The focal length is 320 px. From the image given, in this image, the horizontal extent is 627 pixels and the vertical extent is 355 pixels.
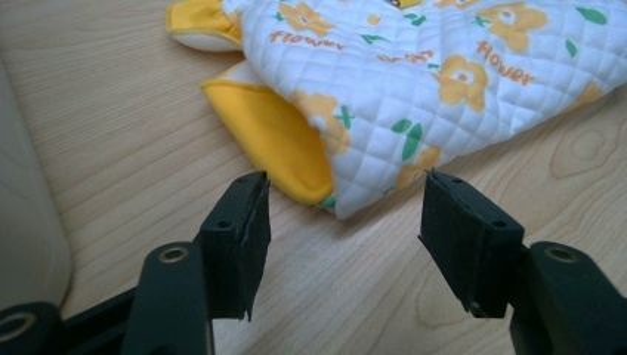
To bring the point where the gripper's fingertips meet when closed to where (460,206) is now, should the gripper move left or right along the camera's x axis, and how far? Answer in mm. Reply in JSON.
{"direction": "right", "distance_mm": 26}

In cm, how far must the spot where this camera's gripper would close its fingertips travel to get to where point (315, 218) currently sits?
2.7

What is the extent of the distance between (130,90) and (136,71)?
0.014 meters

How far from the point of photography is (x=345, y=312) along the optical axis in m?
0.120

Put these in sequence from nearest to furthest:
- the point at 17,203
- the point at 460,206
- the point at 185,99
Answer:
1. the point at 460,206
2. the point at 17,203
3. the point at 185,99

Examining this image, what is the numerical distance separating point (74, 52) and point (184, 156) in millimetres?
100

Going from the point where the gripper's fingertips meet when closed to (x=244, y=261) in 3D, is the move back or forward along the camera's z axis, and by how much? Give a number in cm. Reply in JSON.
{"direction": "back", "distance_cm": 4.1}

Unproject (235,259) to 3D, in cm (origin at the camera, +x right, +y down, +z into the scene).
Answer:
(-1.7, 1.8, 6.9)

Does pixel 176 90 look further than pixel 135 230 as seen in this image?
Yes

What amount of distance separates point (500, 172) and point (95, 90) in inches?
8.19

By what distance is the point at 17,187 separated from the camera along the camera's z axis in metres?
0.105

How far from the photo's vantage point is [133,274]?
12.3 centimetres

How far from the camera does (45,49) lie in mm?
179

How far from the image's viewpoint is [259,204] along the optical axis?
0.285ft

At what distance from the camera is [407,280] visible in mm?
126

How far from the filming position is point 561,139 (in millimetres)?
164

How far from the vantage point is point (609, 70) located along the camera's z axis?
5.84 inches

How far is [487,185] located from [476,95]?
4.5 centimetres

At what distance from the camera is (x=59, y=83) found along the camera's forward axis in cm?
16.7

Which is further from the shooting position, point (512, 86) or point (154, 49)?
point (154, 49)

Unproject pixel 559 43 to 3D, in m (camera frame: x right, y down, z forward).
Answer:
(0.110, -0.060, 0.142)

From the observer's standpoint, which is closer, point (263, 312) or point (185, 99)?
point (263, 312)

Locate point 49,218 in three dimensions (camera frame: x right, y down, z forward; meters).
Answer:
(-0.099, 0.015, 0.119)

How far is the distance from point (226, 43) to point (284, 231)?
105 millimetres

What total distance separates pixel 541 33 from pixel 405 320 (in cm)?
13.8

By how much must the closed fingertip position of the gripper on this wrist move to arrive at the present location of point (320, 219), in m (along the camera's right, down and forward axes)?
(-0.007, 0.010, 0.023)

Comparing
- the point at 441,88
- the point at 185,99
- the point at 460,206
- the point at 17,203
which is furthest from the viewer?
the point at 185,99
